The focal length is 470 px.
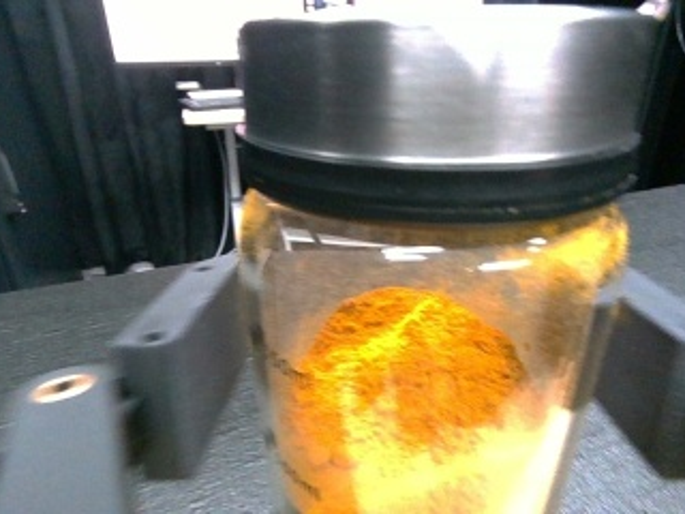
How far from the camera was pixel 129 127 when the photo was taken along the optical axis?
1776mm

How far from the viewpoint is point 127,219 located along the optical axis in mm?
1926

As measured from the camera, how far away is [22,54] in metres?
1.51

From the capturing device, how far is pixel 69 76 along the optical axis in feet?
5.28

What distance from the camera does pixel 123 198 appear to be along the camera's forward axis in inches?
74.22

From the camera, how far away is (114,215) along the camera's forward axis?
1.90 metres

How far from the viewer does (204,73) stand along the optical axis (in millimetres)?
1677

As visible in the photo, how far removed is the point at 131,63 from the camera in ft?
4.52

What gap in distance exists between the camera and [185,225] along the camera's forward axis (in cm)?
203.2

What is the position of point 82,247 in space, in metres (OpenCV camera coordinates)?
(-1.039, -0.038, 1.886)
